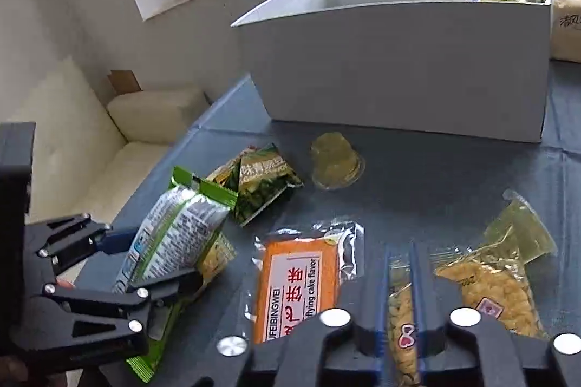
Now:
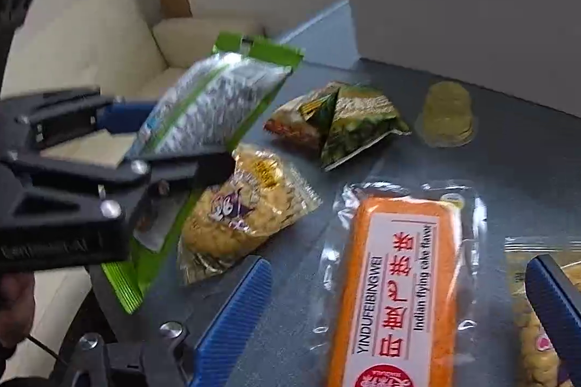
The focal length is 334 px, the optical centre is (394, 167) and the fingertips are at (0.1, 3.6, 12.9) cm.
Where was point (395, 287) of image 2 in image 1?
[290, 311]
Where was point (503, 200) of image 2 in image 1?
[387, 225]
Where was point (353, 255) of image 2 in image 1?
[261, 290]
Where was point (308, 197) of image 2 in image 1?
[228, 250]
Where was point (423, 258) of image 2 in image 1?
[310, 285]
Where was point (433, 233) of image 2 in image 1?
[318, 264]
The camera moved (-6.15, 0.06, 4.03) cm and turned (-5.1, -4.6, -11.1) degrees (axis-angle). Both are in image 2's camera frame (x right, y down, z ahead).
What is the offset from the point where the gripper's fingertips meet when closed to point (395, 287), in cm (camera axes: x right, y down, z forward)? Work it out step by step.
In image 1: (290, 311)
Lens distortion: too large to triangulate
Depth ≈ 15.0 cm
Right of the camera ≈ 0.0 cm
Down from the camera ≈ 5.7 cm
From the fingertips = (right, down, depth) - fingertips = (0.0, 5.7, 15.0) - (0.1, 3.6, 12.9) = (-0.1, 2.1, 2.1) cm
Between the fingers? no
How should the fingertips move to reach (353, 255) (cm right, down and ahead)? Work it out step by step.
In image 1: (261, 290)
Lens distortion: too large to triangulate
Depth ≈ 16.5 cm
Right of the camera ≈ -2.1 cm
Down from the camera ≈ 4.5 cm
From the fingertips = (right, down, depth) - fingertips = (-2.1, 4.5, 16.5) - (0.1, 3.6, 12.9) = (-2.2, 0.9, 3.6) cm
Between the fingers? no
